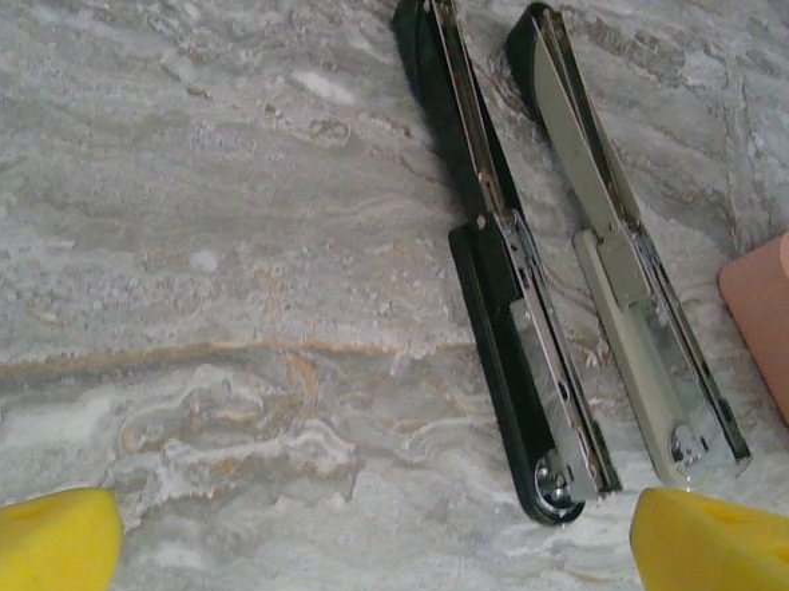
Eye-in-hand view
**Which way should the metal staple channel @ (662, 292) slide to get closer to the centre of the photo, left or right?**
left

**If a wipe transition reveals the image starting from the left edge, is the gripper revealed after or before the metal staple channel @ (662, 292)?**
before

